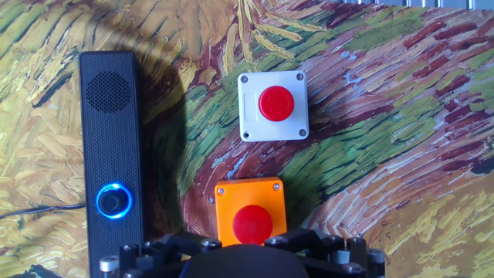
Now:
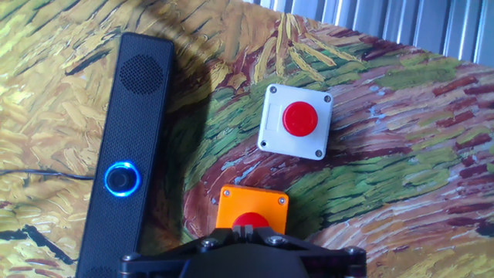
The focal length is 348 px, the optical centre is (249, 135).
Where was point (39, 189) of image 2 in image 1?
[36, 227]
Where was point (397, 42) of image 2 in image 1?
[359, 3]
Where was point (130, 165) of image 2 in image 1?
[118, 186]
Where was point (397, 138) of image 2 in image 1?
[377, 98]
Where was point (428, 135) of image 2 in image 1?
[406, 89]
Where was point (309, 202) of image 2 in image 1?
[305, 180]
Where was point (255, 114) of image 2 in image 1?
[232, 106]
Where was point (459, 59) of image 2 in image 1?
[423, 6]
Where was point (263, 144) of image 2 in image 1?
[246, 135]
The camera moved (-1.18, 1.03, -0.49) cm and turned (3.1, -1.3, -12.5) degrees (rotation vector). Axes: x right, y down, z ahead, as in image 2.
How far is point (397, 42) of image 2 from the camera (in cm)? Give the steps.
Match in image 1: (359, 3)
Lens distortion: small
Without the rotation = (359, 3) rotated by (-3.1, 1.3, 12.5) degrees = (390, 50)
Shift in y = 50 - 42 = 8 px, too small to triangulate
Estimated depth: about 43.5 cm
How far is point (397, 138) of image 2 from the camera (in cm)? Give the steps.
Match in image 1: (377, 98)
Lens distortion: small
Without the rotation = (377, 98) rotated by (-3.1, 1.3, 12.5) degrees = (389, 146)
Shift in x = 389 - 397 = -8 px, too small to triangulate
Estimated depth: about 42.7 cm
